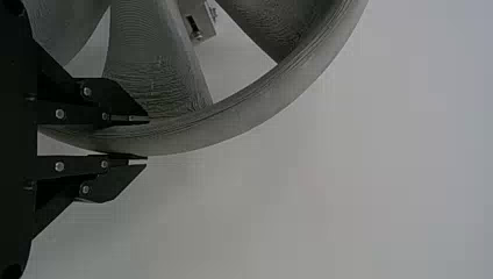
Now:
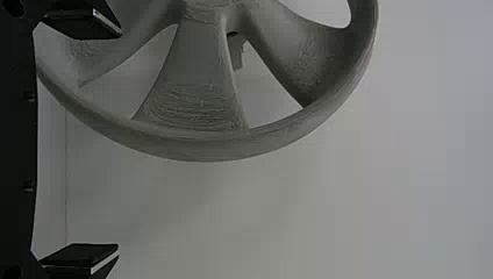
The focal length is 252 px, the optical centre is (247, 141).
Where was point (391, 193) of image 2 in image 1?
[400, 140]
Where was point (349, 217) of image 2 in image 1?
[344, 170]
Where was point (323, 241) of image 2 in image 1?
[311, 197]
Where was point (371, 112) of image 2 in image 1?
[380, 39]
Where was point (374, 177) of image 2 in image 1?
[380, 120]
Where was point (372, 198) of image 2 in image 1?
[376, 146]
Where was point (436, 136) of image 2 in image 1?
[468, 67]
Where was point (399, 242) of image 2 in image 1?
[407, 200]
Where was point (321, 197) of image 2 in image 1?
[310, 145]
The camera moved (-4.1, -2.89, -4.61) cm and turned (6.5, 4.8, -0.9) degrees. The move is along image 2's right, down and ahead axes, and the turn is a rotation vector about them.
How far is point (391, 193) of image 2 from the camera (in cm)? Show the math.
Same point in image 1: (400, 140)
Lens distortion: small
Without the rotation = (400, 140) rotated by (-6.5, -4.8, 0.9) degrees = (373, 170)
Parallax in y = 170 − 193 = -23 px
Pixels from centre = 170 − 141 = 29 px
Depth = (focal length × move down − pixels from centre × move ahead) ÷ parallax = (252 × (-2.89) − 29 × (-4.61)) ÷ (-23) = (-728.28 − (-133.69)) ÷ (-23) = -594.59 ÷ (-23) = 25.9 cm
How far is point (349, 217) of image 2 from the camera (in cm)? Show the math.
Same point in image 1: (344, 170)
Lens distortion: small
Without the rotation = (344, 170) rotated by (-6.5, -4.8, 0.9) degrees = (321, 200)
Parallax in x = 321 − 349 = -28 px
Pixels from centre = 321 − 247 = 74 px
Depth = (focal length × move right − pixels from centre × move ahead) ÷ parallax = (252 × (-4.1) − 74 × (-4.61)) ÷ (-28) = (-1033.2 − (-341.14)) ÷ (-28) = -692.06 ÷ (-28) = 24.7 cm
